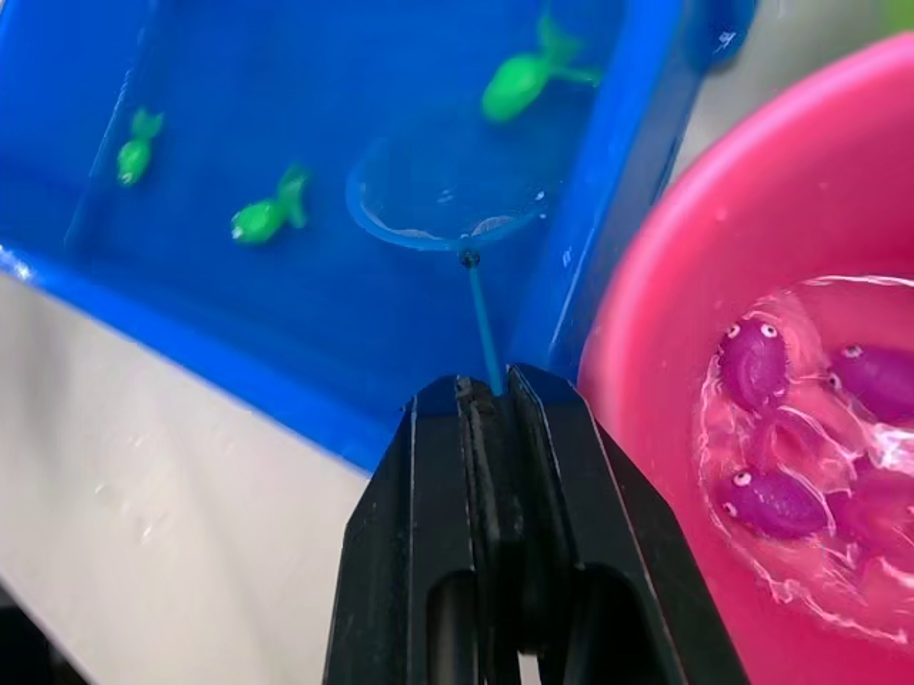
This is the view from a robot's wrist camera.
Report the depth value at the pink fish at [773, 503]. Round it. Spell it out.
thirteen centimetres
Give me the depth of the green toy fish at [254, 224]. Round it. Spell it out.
twenty-two centimetres
